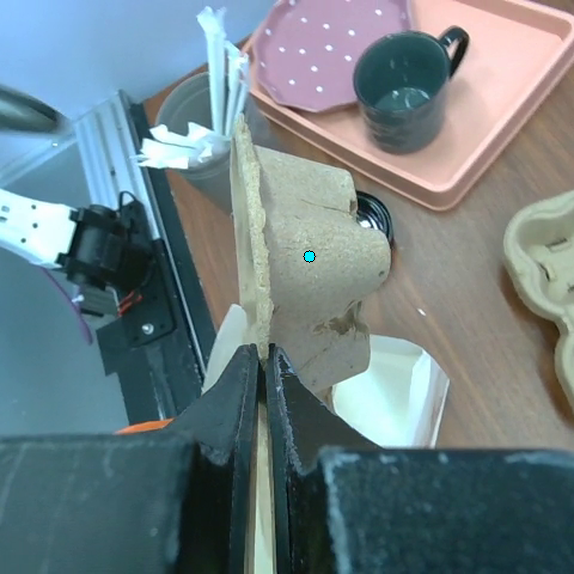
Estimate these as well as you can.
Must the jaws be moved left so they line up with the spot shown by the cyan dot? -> No.
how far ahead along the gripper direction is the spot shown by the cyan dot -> About 2.2 centimetres.
